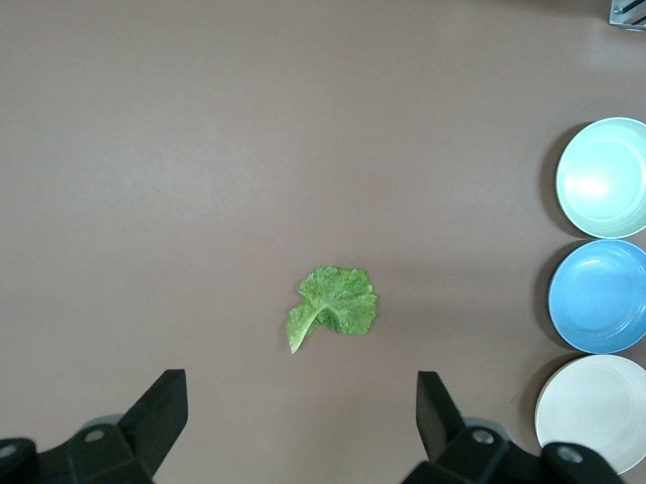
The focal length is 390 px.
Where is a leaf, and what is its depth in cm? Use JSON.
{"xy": [339, 303], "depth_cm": 64.4}
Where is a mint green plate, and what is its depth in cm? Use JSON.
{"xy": [602, 165], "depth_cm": 65.2}
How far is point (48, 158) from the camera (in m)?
0.617
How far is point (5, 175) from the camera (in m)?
0.616
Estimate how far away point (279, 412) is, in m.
0.674
